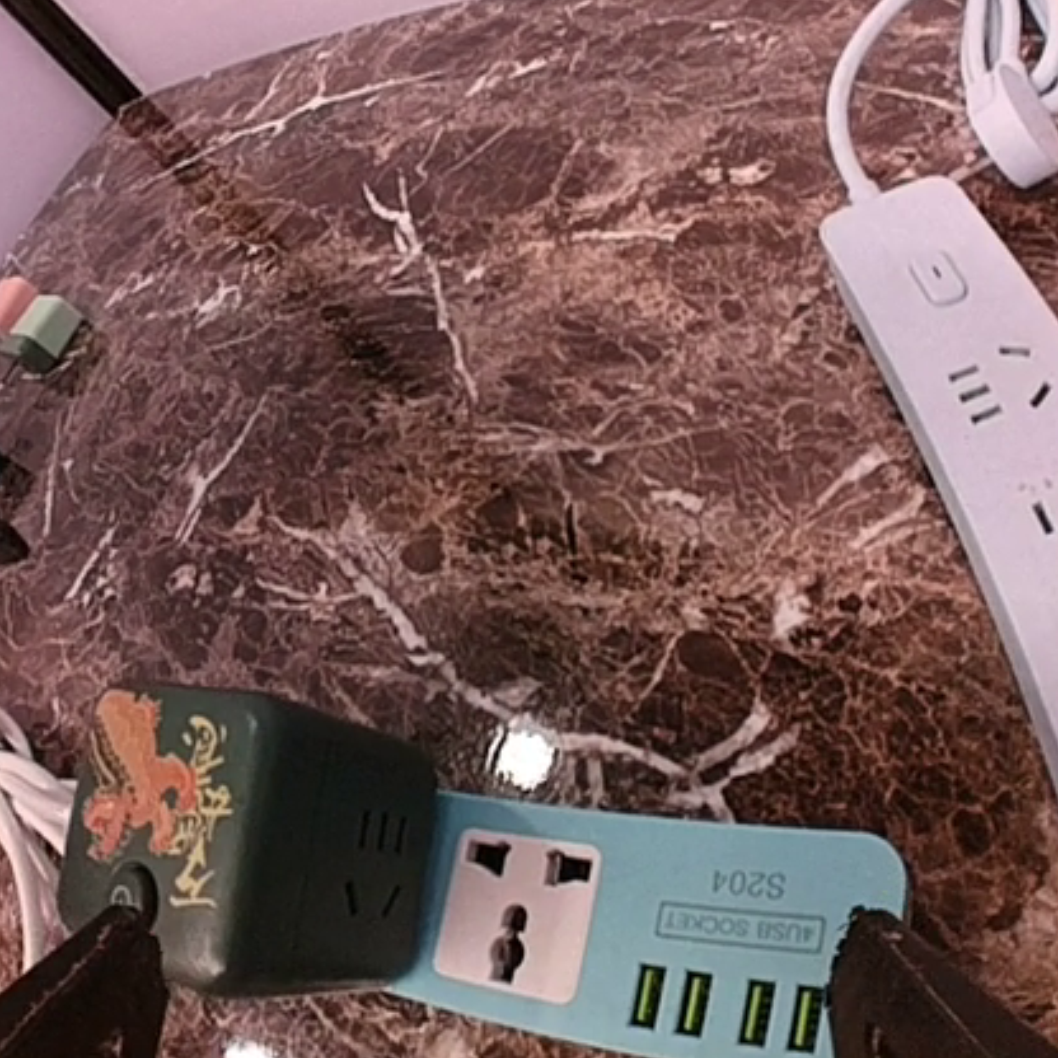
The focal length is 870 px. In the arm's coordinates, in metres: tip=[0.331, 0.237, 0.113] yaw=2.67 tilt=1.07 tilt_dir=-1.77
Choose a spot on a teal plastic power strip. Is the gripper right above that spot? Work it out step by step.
Teal plastic power strip: at (715, 919)
Going straight down, the gripper lands at: (675, 980)
Offset right in the image ~ 0.009 m
Offset up in the image ~ 0.011 m
Image right, in the arm's axes = (cos(yaw), sin(yaw)) = (cos(2.67), sin(2.67)) = (-0.891, 0.454)
Image up, in the arm's axes = (-sin(yaw), cos(yaw)) = (-0.454, -0.891)
Move = offset right * image right + offset up * image up = 0.009 * (-0.891, 0.454) + 0.011 * (-0.454, -0.891) = (-0.013, -0.006) m
Goal = tip + move = (0.331, 0.237) + (-0.013, -0.006) = (0.318, 0.231) m
Length of the move = sqrt((-0.013)**2 + (-0.006)**2) = 0.014 m
Lined up (within 0.02 m)? 0.014 < 0.02, so yes
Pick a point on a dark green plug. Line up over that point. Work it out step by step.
Dark green plug: at (258, 822)
Going straight down, the gripper lands at: (675, 980)
Offset right in the image ~ -0.053 m
Offset up in the image ~ 0.026 m
Image right, in the arm's axes = (cos(yaw), sin(yaw)) = (cos(2.67), sin(2.67)) = (-0.891, 0.454)
Image up, in the arm's axes = (-sin(yaw), cos(yaw)) = (-0.454, -0.891)
Move = offset right * image right + offset up * image up = -0.053 * (-0.891, 0.454) + 0.026 * (-0.454, -0.891) = (0.035, -0.047) m
Goal = tip + move = (0.331, 0.237) + (0.035, -0.047) = (0.366, 0.190) m
Length of the move = sqrt(0.035**2 + (-0.047)**2) = 0.059 m
Lined up to begin with (within 0.02 m)? 0.059 >= 0.02, so no
